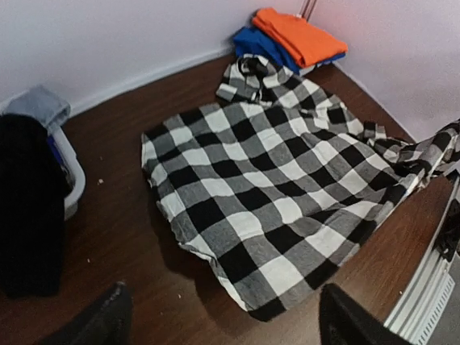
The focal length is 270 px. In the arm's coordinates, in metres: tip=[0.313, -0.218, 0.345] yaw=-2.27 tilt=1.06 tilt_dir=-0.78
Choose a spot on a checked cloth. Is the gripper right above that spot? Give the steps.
Checked cloth: pixel (272, 181)
Going straight down, the gripper lands at: (191, 323)
Offset right in the picture ~ 0.127 m
Offset up in the picture ~ 0.235 m
Picture right, in the arm's axes = (cos(yaw), sin(yaw)) = (cos(-2.27), sin(-2.27)) = (-0.644, -0.765)
Picture up, in the arm's axes = (-sin(yaw), cos(yaw)) = (0.765, -0.644)
Move = offset right * picture right + offset up * picture up = 0.127 * (-0.644, -0.765) + 0.235 * (0.765, -0.644) = (0.098, -0.248) m
New position = tip + move = (0.313, -0.218) + (0.098, -0.248) = (0.411, -0.466) m
Length of the move = sqrt(0.098**2 + (-0.248)**2) = 0.267 m
Lined up (within 0.02 m)? 0.267 >= 0.02, so no
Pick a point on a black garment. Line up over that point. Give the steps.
Black garment: pixel (11, 183)
Going straight down, the gripper lands at: (191, 323)
Offset right in the picture ~ -0.257 m
Offset up in the picture ~ 0.130 m
Picture right, in the arm's axes = (cos(yaw), sin(yaw)) = (cos(-2.27), sin(-2.27)) = (-0.644, -0.765)
Picture up, in the arm's axes = (-sin(yaw), cos(yaw)) = (0.765, -0.644)
Move = offset right * picture right + offset up * picture up = -0.257 * (-0.644, -0.765) + 0.130 * (0.765, -0.644) = (0.265, 0.113) m
New position = tip + move = (0.313, -0.218) + (0.265, 0.113) = (0.578, -0.105) m
Length of the move = sqrt(0.265**2 + 0.113**2) = 0.288 m
Lined up before moving (within 0.02 m)? 0.288 >= 0.02, so no
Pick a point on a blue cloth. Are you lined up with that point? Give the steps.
Blue cloth: pixel (40, 105)
Going straight down, the gripper lands at: (191, 323)
Offset right in the picture ~ -0.268 m
Offset up in the picture ~ 0.269 m
Picture right, in the arm's axes = (cos(yaw), sin(yaw)) = (cos(-2.27), sin(-2.27)) = (-0.644, -0.765)
Picture up, in the arm's axes = (-sin(yaw), cos(yaw)) = (0.765, -0.644)
Move = offset right * picture right + offset up * picture up = -0.268 * (-0.644, -0.765) + 0.269 * (0.765, -0.644) = (0.378, 0.032) m
New position = tip + move = (0.313, -0.218) + (0.378, 0.032) = (0.691, -0.186) m
Length of the move = sqrt(0.378**2 + 0.032**2) = 0.379 m
Lined up (within 0.02 m)? 0.379 >= 0.02, so no
